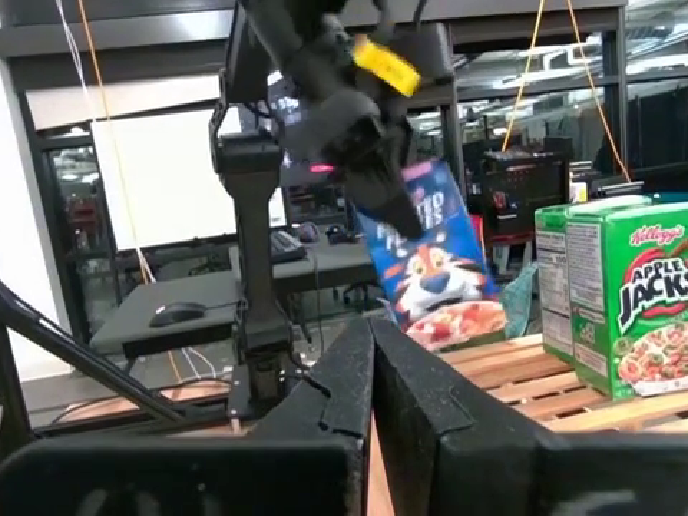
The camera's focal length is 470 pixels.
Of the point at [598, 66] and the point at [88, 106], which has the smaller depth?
the point at [88, 106]
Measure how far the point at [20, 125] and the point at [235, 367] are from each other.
3.43m
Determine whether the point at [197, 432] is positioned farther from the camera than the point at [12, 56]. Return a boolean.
false
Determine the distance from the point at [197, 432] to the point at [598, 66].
4.76m
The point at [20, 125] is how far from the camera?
3.24m
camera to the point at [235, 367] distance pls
0.82m
